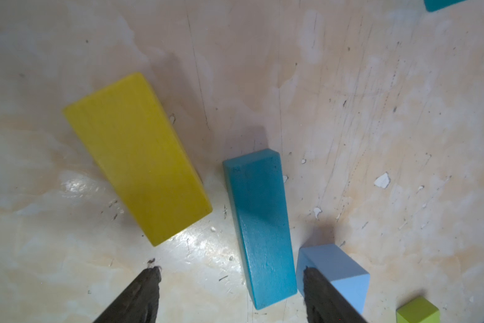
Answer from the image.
(1) Is the light blue cube at (x=342, y=275) on the right-hand or left-hand side of the teal brick at (x=261, y=230) in this picture?
Solution: right
(2) Would moving the gripper ahead by 0.8 cm leave its fingertips short of the light blue cube at (x=342, y=275)? Return a boolean.
Solution: true
